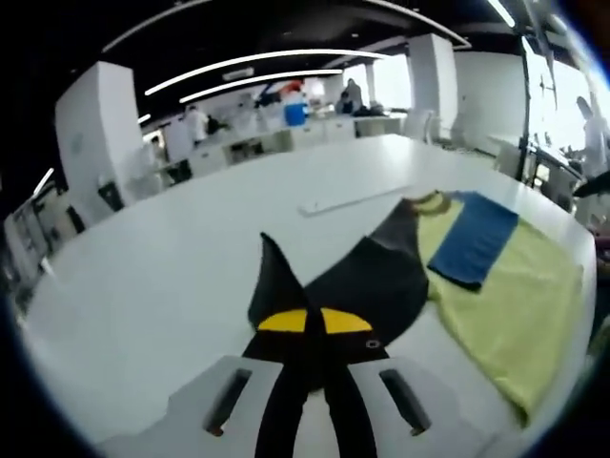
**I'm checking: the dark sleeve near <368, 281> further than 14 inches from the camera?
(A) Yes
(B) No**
B

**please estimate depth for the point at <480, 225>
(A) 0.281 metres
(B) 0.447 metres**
A

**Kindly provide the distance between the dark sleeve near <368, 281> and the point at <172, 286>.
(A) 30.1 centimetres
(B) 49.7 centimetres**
A

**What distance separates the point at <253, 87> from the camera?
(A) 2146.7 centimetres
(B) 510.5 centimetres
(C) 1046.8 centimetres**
B

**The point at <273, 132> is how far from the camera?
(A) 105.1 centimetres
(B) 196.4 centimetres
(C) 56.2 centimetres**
B

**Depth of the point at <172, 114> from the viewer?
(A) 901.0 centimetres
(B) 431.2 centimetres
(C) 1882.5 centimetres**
B

